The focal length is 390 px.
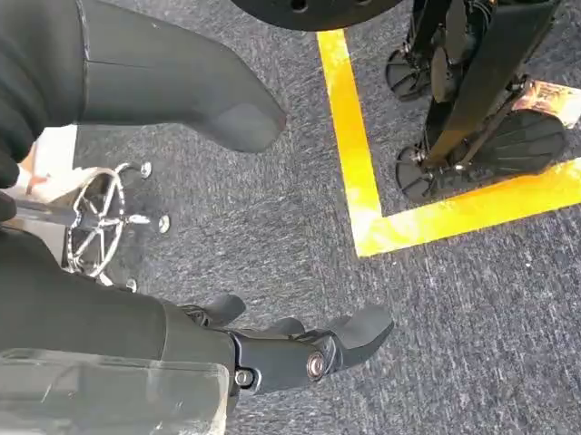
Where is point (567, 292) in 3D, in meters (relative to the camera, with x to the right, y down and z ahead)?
(0.352, 0.095, 0.497)

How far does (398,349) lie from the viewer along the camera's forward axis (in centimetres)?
60.3

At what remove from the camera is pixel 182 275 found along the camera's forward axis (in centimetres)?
91.2

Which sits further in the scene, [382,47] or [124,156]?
[124,156]

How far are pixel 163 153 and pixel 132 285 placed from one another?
1.174ft

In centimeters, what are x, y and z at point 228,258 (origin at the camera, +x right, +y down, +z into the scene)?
(-13.3, 8.9, 84.3)

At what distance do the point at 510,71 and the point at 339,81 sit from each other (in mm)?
451

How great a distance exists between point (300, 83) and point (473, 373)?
61.9cm

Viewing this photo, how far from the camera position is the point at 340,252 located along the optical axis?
692 mm

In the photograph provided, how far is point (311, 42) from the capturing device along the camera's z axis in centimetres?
83.3

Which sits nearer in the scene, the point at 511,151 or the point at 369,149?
the point at 511,151

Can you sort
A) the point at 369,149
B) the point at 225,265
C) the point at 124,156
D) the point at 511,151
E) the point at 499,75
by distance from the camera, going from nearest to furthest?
the point at 499,75 < the point at 511,151 < the point at 369,149 < the point at 225,265 < the point at 124,156

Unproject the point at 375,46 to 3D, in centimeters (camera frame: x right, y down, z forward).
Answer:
(16.0, -32.2, 73.9)

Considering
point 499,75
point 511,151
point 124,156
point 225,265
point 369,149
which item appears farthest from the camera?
point 124,156

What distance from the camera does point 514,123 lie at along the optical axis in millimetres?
554

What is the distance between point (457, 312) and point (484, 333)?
4.3cm

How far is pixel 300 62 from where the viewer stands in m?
0.838

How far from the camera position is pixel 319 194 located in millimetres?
744

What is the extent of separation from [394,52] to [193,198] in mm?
545

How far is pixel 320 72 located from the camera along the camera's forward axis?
2.632 ft

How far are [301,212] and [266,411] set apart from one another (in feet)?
1.230

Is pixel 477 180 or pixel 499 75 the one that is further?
pixel 477 180

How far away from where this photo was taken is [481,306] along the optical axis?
0.550 meters
